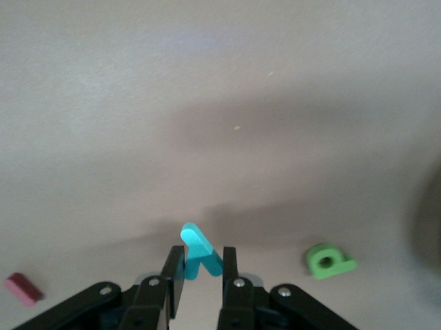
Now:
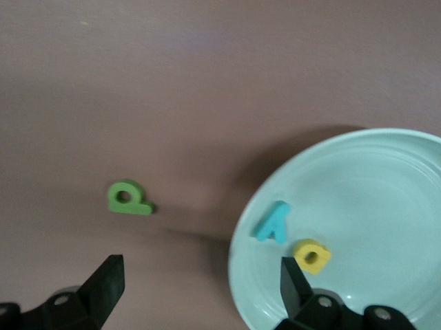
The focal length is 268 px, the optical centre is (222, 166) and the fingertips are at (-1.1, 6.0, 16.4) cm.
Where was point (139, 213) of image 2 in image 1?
[345, 270]
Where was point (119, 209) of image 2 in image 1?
[325, 274]
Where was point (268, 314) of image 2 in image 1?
out of view
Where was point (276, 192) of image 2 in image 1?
out of view
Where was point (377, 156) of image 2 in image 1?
out of view
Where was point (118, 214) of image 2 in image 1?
[327, 279]
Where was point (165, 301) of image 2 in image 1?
out of view
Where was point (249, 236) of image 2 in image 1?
out of view
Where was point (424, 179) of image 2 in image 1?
out of view
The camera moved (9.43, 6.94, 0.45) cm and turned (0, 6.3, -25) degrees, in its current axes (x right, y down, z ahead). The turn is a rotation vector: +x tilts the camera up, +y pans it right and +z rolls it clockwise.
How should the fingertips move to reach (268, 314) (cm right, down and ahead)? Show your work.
In image 1: out of view, so can't triangulate
Estimated depth ≈ 21.7 cm
Right of the camera ≈ 3.8 cm
Down from the camera ≈ 12.2 cm
Offset = (right, down, depth) - fingertips = (3.8, 12.2, 21.7) - (-1.1, 6.0, 16.4) = (4.9, 6.2, 5.3) cm
Between the fingers? no
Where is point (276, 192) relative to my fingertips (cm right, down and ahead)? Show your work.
In image 1: out of view, so can't triangulate
Estimated depth ≈ 19.4 cm
Right of the camera = (x - centre x) × depth / focal length = (276 - 222) × 19.4 / 268 = 3.9 cm
Down from the camera = (y - centre y) × depth / focal length = (192 - 166) × 19.4 / 268 = 1.9 cm
Offset = (right, down, depth) - fingertips = (3.9, 1.9, 19.4) - (-1.1, 6.0, 16.4) = (5.0, -4.1, 3.0) cm
Between the fingers? no
